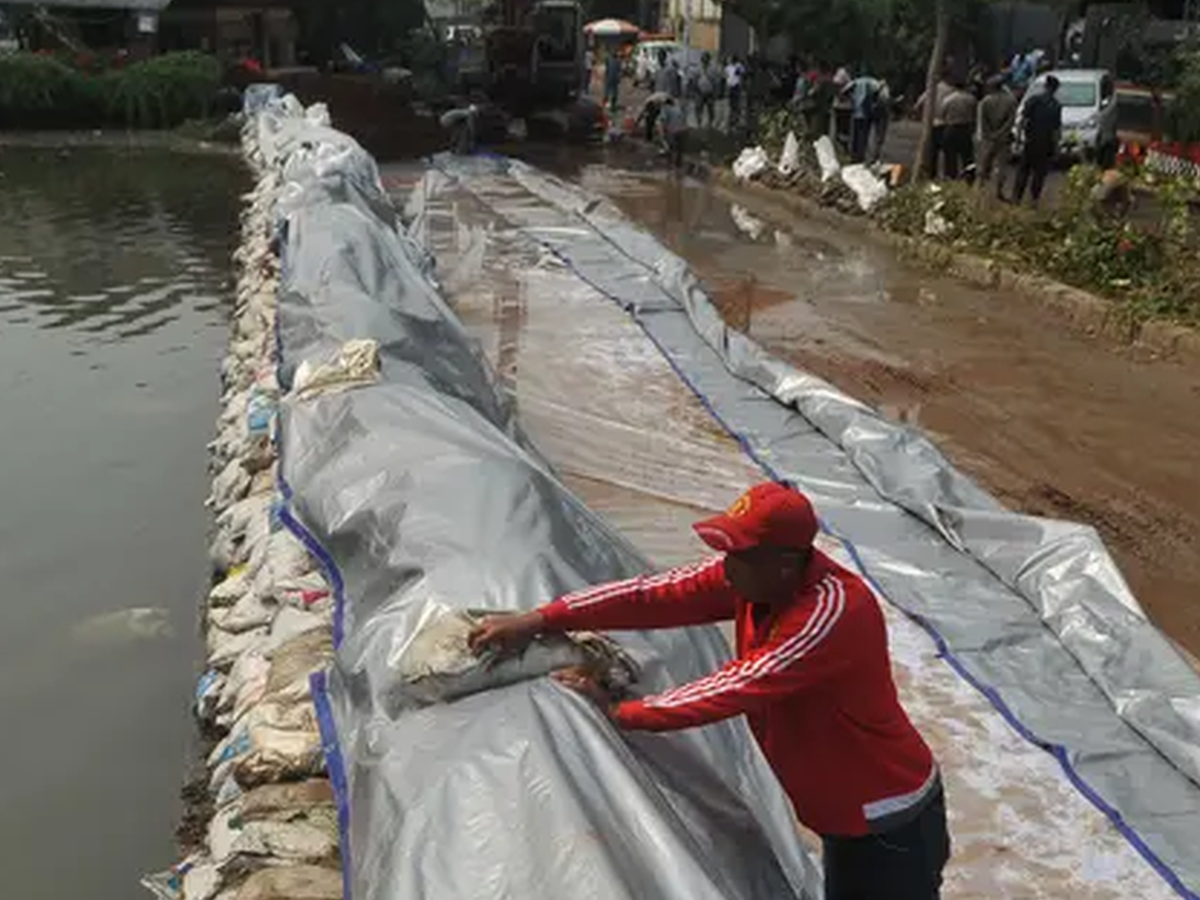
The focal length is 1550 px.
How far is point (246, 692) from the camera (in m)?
5.471
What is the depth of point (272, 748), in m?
4.688
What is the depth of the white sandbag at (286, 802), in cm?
446.9
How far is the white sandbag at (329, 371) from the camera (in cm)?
651.2
